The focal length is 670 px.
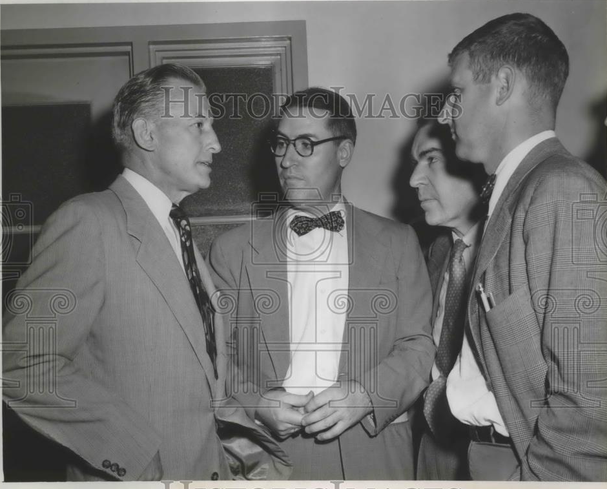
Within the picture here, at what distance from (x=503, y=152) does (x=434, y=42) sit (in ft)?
1.71

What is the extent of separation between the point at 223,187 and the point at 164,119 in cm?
31

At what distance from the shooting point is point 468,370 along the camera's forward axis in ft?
6.59

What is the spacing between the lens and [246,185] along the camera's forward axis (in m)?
2.32

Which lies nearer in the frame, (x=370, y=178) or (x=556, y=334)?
(x=556, y=334)

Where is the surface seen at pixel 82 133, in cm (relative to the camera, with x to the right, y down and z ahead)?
(-77, -39, 234)

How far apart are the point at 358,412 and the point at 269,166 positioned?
2.83 feet

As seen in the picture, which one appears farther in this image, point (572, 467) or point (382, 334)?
point (382, 334)

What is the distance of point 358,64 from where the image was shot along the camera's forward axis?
7.63ft

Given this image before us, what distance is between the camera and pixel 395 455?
2.17 metres

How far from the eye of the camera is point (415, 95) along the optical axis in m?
2.32

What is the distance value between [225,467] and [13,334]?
801 millimetres

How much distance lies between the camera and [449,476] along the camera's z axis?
7.01 ft

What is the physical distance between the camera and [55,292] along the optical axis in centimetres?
204

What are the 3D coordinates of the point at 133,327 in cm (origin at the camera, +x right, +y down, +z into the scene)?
(-51, 25, 201)

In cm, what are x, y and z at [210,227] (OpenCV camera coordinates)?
(-32, -6, 229)

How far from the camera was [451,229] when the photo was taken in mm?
2266

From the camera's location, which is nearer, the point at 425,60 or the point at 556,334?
the point at 556,334

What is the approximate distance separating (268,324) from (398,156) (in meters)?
0.74

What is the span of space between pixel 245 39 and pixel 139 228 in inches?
30.4

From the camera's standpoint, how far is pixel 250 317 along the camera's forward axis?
2178mm
